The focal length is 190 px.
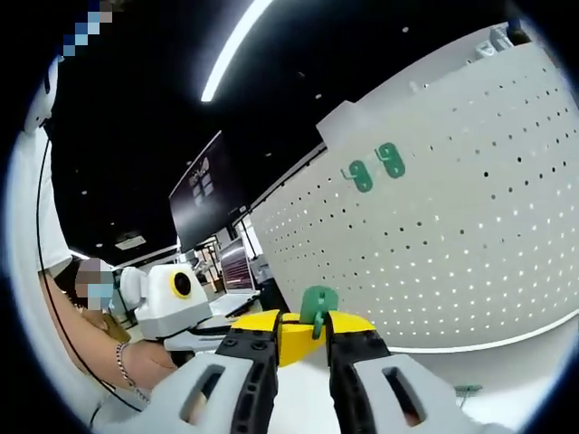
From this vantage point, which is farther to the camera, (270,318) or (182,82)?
(182,82)

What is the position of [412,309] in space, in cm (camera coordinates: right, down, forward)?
(16.9, 13.3, 23.2)

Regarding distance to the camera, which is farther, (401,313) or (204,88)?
(204,88)

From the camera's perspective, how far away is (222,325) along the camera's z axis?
15.0 centimetres

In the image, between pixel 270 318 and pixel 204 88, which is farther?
pixel 204 88

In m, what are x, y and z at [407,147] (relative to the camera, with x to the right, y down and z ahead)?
(0.127, -0.088, 0.189)

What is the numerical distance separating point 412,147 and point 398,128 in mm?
28

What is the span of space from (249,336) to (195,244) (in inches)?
36.14

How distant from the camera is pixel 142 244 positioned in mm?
4315

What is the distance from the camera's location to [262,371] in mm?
54

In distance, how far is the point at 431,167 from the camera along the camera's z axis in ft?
0.571

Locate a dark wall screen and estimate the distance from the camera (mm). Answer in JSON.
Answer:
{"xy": [204, 203], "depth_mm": 759}

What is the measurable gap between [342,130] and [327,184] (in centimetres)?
282.1

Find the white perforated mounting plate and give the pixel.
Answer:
(470, 235)

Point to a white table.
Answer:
(498,408)

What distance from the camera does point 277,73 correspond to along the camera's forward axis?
189.8 cm

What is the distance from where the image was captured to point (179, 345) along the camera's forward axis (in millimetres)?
101

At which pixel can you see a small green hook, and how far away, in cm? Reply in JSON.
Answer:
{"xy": [317, 307], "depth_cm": 12.4}

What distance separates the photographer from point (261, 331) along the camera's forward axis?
0.266ft

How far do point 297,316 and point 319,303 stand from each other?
0.100ft

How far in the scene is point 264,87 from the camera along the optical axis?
2.052 meters
